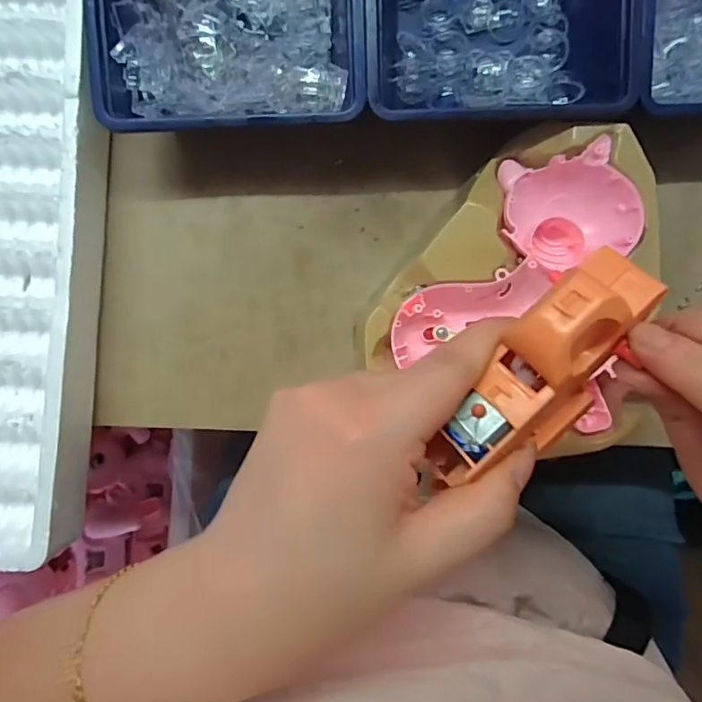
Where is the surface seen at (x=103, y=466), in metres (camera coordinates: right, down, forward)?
(-0.343, 0.153, 0.734)

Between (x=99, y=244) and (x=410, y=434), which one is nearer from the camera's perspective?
(x=410, y=434)

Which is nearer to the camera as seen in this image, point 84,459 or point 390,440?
point 390,440

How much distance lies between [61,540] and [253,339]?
150mm

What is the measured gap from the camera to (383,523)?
5.83 inches

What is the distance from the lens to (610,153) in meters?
0.261

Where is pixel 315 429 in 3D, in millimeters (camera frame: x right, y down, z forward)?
(-10, 21, 148)

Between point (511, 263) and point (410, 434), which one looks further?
point (511, 263)

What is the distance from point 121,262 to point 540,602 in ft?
1.076

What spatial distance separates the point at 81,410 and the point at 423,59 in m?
0.295

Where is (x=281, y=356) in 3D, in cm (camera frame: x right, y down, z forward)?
(-4.3, 0.1, 32.0)

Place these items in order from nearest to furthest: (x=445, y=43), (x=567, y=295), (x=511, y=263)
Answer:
1. (x=567, y=295)
2. (x=511, y=263)
3. (x=445, y=43)

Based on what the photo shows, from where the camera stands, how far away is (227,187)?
31.2cm

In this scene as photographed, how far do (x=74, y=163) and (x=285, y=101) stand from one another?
122 millimetres

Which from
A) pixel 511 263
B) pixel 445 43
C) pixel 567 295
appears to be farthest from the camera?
pixel 445 43

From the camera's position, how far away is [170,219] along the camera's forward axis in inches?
12.29

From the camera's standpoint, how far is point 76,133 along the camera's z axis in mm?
270

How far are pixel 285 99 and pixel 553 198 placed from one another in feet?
0.548

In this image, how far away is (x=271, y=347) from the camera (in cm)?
32.1

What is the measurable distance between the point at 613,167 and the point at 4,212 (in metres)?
0.355

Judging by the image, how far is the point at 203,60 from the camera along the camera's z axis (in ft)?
0.927

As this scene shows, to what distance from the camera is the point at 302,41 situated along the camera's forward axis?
0.292 metres

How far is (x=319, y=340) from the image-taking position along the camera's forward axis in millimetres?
318
